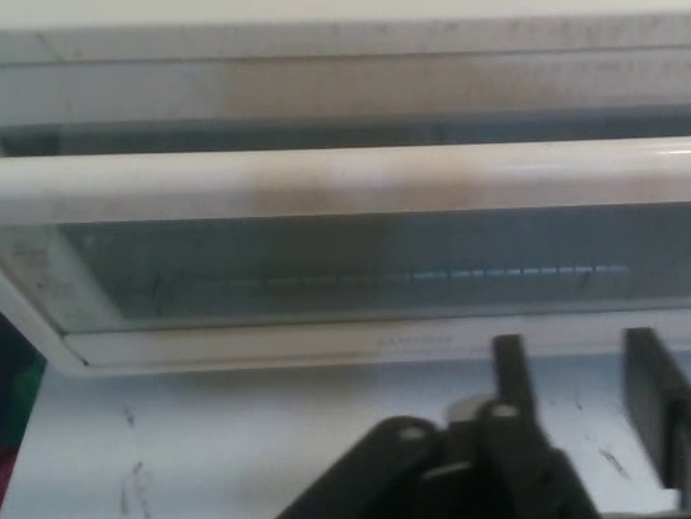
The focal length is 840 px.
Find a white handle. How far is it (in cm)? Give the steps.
Pixel: (142, 187)
Endpoints: (424, 147), (426, 211)
Span in the image = sqrt((426 - 424)**2 + (211 - 147)**2) = 64 px
Real span ~ 2.1 cm
Distance = focal length * real span / span in the image = 840 * 2.1 / 64 = 27.6 cm
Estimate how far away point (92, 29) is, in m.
0.278
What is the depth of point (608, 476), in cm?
51.5
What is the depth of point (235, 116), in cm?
31.3
